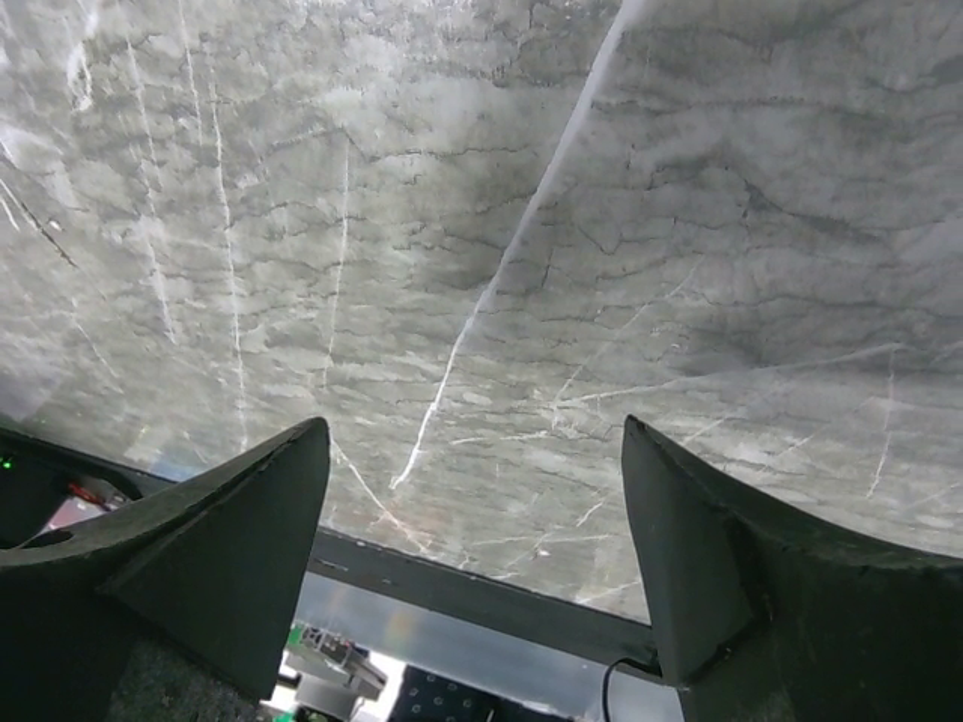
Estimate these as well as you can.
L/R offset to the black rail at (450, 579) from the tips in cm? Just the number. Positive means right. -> -2.4
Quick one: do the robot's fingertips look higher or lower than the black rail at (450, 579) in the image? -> Higher
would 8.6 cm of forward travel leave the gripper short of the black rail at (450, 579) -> No
